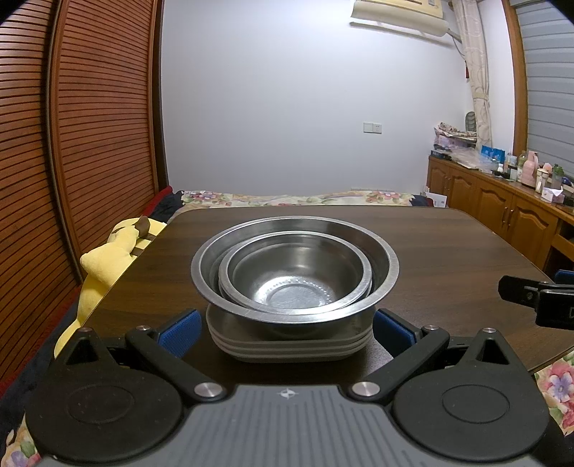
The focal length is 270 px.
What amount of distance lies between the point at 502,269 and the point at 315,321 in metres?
0.369

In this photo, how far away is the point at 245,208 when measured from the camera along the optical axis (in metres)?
0.562

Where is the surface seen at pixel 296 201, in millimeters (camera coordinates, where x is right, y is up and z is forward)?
(40, 279, 1523)

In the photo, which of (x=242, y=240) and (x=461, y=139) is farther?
(x=461, y=139)

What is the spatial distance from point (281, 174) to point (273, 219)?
2.072m

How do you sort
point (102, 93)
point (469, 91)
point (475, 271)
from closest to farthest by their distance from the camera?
point (475, 271)
point (102, 93)
point (469, 91)

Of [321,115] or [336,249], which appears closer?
[336,249]

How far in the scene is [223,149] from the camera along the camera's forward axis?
212.9 cm

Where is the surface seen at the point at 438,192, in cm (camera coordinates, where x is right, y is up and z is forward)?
(132.7, 50.9, 207.5)

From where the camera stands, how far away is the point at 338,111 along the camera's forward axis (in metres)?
2.006

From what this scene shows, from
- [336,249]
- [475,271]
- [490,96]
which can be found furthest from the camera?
[490,96]

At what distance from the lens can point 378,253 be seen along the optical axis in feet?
0.740

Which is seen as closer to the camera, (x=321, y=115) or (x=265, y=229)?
(x=265, y=229)

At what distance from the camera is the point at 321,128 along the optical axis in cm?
207.8

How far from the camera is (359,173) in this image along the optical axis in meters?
2.256

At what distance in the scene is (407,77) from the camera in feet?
6.019

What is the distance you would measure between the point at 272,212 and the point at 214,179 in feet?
6.217

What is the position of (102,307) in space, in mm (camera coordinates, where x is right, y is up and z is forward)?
(-228, -70, 263)

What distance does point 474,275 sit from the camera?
319 mm

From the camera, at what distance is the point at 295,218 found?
0.897 feet

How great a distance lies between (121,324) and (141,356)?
0.215 m

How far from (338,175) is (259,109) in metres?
0.894

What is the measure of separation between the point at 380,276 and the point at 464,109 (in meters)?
2.735
